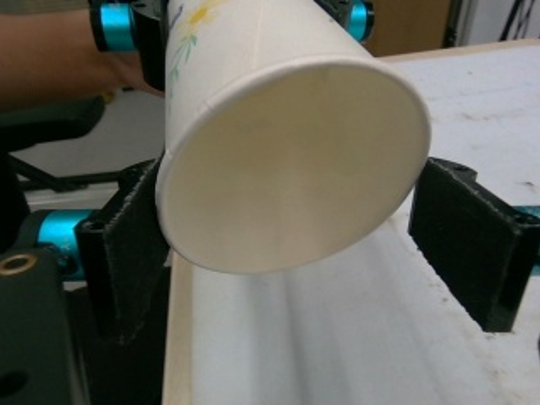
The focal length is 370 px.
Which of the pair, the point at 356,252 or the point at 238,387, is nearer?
the point at 238,387

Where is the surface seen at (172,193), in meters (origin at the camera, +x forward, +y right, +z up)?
(0.083, -0.022, 0.002)

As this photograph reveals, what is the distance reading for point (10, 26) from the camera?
0.271 meters

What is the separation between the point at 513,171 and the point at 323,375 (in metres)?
0.237

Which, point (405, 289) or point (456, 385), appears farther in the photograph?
point (405, 289)

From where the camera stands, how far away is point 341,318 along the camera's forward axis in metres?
0.204

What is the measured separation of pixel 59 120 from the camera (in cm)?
35.5

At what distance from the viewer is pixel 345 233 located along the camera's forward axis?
117 mm

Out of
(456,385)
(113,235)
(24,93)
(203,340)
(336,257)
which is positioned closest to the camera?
(113,235)

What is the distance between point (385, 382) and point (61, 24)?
0.311 meters

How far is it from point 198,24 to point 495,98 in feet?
1.372

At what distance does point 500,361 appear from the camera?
0.178 meters

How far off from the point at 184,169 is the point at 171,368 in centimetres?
14.0

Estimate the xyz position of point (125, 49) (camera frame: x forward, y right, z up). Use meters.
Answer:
(0.121, -0.048, 0.051)

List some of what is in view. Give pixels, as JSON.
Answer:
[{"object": "cup", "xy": [286, 152]}]

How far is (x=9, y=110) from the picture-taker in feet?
1.033

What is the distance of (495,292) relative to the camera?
0.244ft

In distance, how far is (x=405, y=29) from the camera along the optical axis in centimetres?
177.3
